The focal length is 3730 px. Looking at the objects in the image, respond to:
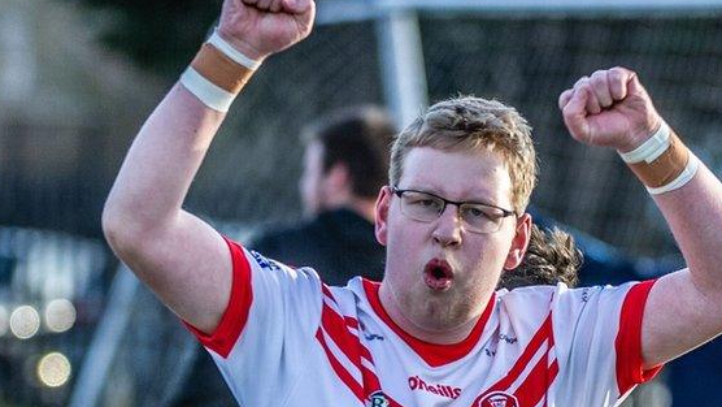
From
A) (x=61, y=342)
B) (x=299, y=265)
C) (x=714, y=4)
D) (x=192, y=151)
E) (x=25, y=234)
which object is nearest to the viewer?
(x=192, y=151)

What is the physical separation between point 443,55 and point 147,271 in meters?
14.8

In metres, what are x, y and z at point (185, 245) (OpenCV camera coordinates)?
(-0.32, 0.08, 6.83)

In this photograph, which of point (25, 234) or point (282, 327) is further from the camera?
point (25, 234)

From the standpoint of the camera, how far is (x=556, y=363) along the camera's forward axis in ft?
24.4

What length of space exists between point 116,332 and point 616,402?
1692 cm

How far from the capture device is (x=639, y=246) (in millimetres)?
23026

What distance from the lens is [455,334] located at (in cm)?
735

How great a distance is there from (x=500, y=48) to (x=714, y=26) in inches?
49.9

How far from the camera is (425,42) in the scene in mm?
21422

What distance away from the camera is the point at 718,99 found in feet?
77.1

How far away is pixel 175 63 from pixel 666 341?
38.3 metres

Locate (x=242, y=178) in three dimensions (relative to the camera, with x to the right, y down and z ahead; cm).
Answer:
(-74, -15, 2314)

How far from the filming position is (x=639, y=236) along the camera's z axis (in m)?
22.8

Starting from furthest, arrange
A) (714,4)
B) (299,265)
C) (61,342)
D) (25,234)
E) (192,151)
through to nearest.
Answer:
(25,234) → (61,342) → (714,4) → (299,265) → (192,151)

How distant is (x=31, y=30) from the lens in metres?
47.0

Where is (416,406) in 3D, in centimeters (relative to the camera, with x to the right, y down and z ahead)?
(11, 39, 714)

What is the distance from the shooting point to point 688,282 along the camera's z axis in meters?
7.38

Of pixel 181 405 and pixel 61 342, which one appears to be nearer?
pixel 181 405

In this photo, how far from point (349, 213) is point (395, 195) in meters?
4.31

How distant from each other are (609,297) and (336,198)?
179 inches

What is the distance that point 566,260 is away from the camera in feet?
27.7

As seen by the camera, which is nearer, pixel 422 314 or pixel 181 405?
pixel 422 314
